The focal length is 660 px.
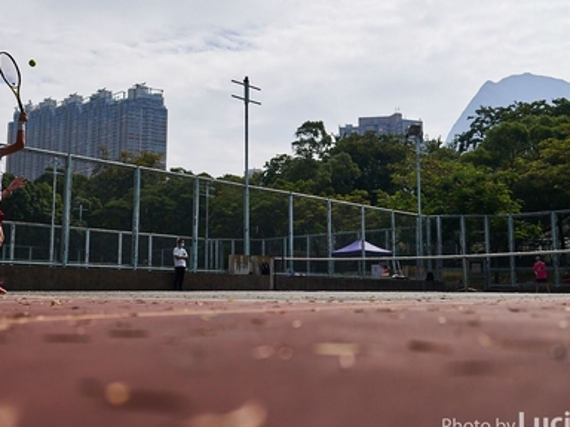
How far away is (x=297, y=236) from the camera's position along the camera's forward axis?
20174mm

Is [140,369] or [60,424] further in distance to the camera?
[140,369]

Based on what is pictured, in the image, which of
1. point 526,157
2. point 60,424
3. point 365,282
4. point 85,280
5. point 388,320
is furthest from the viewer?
point 526,157

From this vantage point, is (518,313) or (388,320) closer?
(388,320)

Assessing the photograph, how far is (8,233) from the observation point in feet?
45.9

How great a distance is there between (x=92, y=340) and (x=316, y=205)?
19814mm

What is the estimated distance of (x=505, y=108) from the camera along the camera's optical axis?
209 ft

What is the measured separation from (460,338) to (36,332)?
2.70 ft

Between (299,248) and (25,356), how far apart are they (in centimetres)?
1925

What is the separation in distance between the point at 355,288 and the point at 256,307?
17.8 meters

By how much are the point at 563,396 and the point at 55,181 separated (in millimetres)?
13027

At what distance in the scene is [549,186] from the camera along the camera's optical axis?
39.2 metres

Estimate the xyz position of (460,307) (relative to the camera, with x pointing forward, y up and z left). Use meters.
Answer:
(2.69, -0.37, -0.69)

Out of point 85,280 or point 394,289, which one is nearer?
point 85,280

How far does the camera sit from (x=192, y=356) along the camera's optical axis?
930mm

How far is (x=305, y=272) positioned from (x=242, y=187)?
11.4 ft

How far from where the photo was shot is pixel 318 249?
20.8 metres

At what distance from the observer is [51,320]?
1739mm

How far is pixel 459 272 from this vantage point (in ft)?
93.9

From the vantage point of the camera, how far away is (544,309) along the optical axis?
2411mm

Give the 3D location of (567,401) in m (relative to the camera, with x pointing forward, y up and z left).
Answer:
(0.70, -0.19, -0.28)

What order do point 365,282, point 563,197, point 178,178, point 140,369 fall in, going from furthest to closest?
point 563,197, point 365,282, point 178,178, point 140,369

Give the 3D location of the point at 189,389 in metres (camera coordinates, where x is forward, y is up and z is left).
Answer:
(0.68, -0.18, 0.10)
